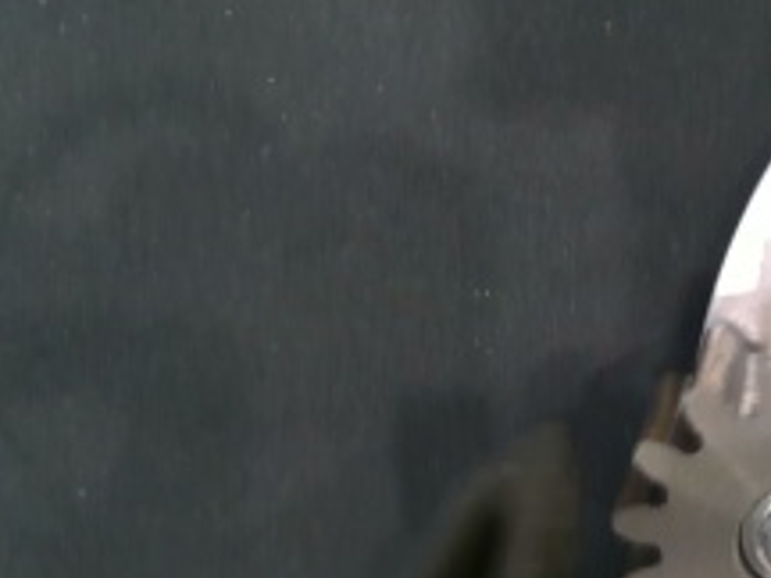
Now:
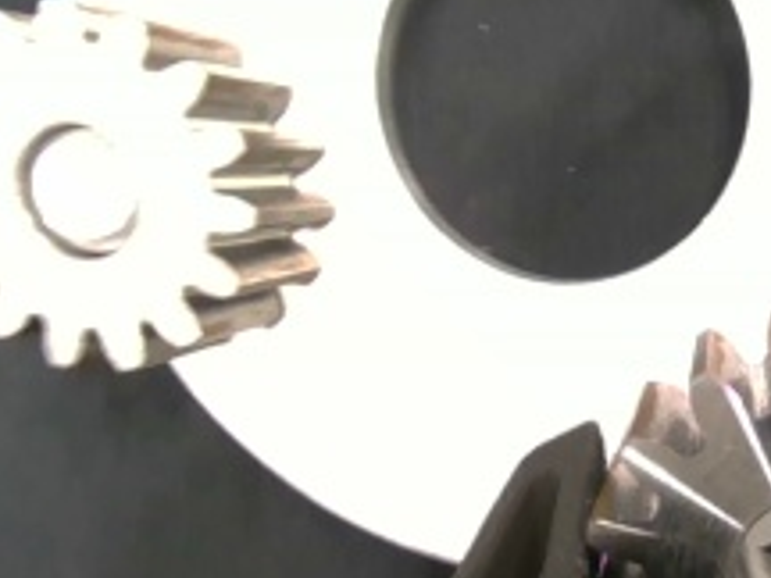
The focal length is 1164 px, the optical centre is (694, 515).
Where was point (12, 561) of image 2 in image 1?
out of view
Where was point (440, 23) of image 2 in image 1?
out of view
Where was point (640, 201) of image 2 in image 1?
out of view
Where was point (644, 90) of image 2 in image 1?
out of view
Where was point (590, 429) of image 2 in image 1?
out of view
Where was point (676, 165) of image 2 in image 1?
out of view
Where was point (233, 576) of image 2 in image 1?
out of view
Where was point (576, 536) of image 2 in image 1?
on the gripper
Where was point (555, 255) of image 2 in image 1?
out of view
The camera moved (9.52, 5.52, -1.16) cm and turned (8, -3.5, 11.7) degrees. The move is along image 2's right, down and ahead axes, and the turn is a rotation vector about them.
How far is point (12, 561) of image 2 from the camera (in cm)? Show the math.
Match in image 1: out of view, so can't triangulate
Estimated depth ~ 18.9 cm
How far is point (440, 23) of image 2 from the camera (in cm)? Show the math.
Match in image 1: out of view, so can't triangulate
Estimated depth ~ 16.1 cm
